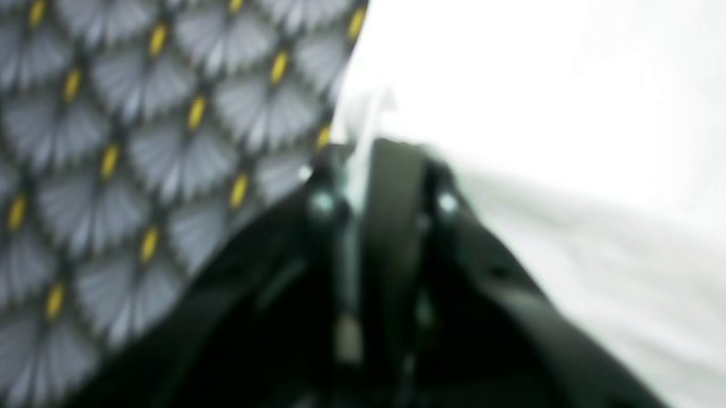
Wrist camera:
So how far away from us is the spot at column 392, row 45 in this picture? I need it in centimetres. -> 18.2 centimeters
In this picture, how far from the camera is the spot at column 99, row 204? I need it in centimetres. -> 17.0 centimeters
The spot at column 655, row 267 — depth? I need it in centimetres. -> 15.7 centimeters
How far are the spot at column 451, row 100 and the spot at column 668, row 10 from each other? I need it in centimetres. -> 7.5 centimeters
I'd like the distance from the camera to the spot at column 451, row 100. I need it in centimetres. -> 17.5 centimeters
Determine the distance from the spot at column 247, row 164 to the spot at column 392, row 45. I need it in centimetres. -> 5.7 centimeters
